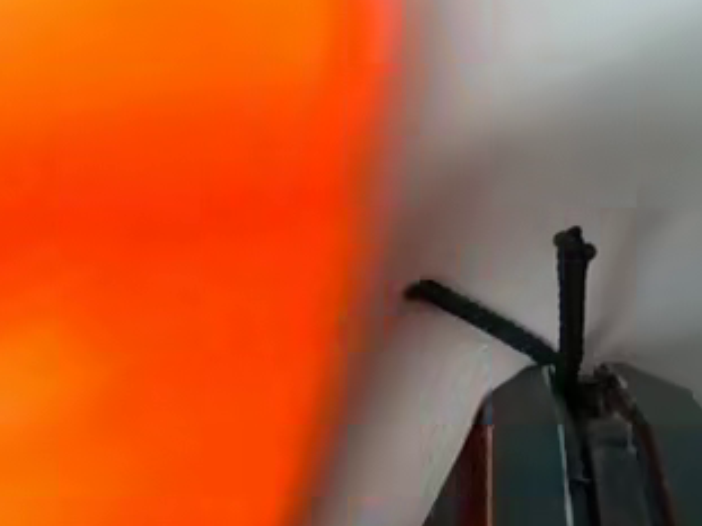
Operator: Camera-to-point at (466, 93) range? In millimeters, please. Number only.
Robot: 96
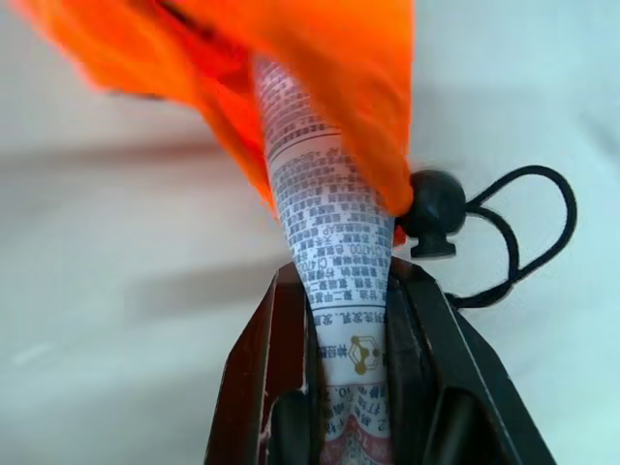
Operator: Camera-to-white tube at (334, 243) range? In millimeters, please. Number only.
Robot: 71
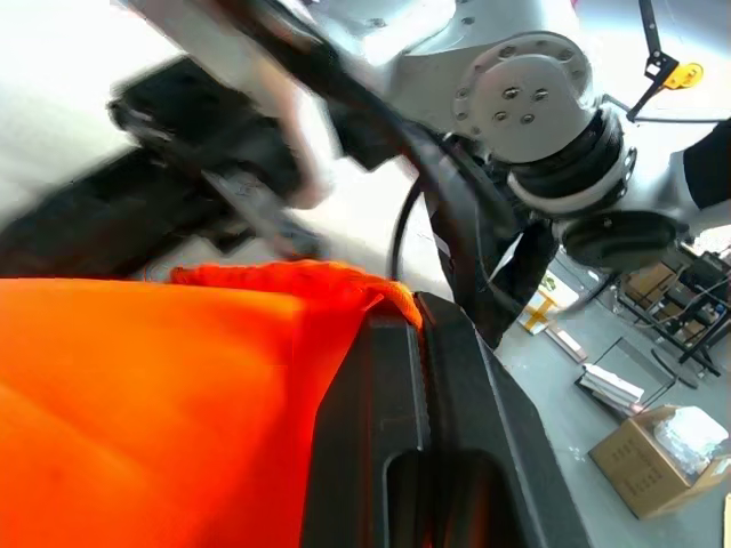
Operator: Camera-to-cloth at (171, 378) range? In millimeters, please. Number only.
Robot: 90
